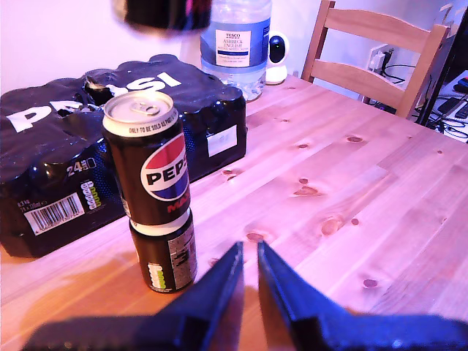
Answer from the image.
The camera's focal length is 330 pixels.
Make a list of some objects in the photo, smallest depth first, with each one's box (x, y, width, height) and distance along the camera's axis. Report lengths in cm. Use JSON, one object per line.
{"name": "black pepsi can", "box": [103, 90, 87, 135], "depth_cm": 25.3}
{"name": "black pepsi can", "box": [129, 208, 68, 84], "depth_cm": 33.8}
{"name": "black pepsi multipack", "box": [0, 55, 246, 202], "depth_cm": 39.9}
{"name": "large plastic water bottle", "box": [200, 0, 71, 100], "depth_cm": 67.9}
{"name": "wooden chair", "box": [301, 0, 148, 118], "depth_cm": 78.1}
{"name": "white security camera", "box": [265, 31, 25, 54], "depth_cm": 80.5}
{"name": "white power socket", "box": [366, 44, 31, 30], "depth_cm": 138.0}

